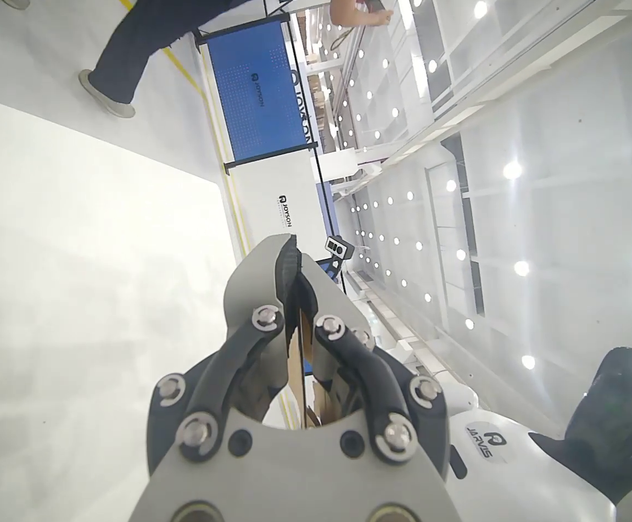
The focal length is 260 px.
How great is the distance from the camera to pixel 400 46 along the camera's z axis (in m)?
4.48

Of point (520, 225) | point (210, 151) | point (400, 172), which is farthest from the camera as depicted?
point (400, 172)

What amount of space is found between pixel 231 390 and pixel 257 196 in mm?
3412

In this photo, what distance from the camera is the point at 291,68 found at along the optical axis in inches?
119.86

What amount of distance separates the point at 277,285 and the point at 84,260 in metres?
0.30

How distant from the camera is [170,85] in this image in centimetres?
204.3

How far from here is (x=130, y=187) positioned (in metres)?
0.38

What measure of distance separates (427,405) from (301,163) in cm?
338.1

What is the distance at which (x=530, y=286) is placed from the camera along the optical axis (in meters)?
4.17

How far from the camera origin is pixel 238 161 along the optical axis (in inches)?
126.30

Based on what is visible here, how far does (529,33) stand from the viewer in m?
2.86

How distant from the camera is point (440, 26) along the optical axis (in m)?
3.82

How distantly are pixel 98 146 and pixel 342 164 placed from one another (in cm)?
544.3

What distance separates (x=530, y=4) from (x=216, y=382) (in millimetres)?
4663

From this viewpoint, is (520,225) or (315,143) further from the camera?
(520,225)

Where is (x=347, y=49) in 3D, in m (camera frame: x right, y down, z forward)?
(0.698, -4.567, 5.497)

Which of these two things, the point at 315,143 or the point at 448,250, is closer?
the point at 315,143

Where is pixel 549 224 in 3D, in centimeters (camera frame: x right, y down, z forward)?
(324.0, -50.6, 366.8)

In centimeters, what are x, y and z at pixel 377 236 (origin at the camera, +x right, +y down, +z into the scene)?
(169.3, -67.5, 737.6)

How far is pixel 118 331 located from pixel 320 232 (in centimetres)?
309.7

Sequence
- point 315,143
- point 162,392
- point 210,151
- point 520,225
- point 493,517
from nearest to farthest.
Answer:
point 162,392 < point 493,517 < point 210,151 < point 315,143 < point 520,225

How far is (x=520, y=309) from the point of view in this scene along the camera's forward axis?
4.42m

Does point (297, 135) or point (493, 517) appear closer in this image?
point (493, 517)
